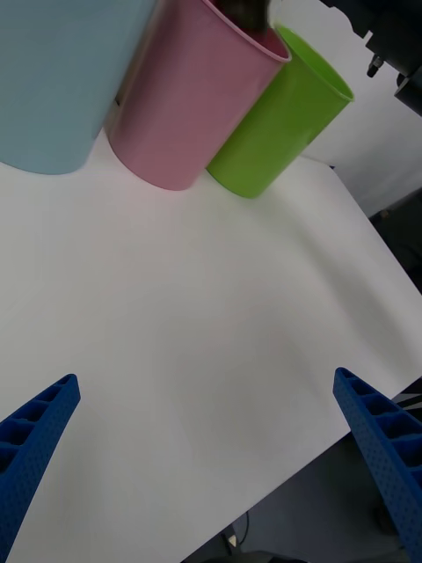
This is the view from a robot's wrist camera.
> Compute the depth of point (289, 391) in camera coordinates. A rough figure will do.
Depth: 43 cm.
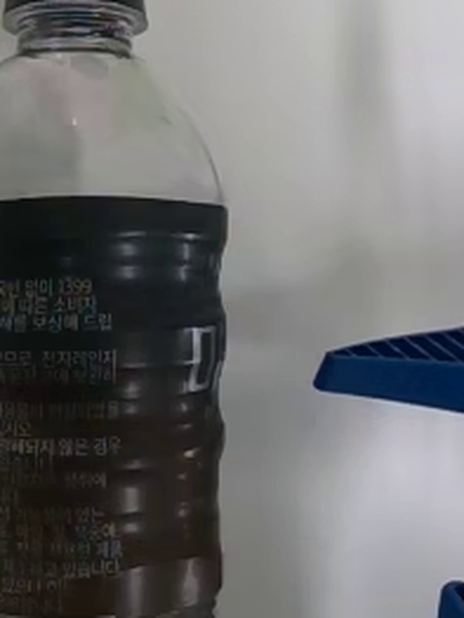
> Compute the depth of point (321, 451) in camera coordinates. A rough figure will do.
Depth: 38 cm.
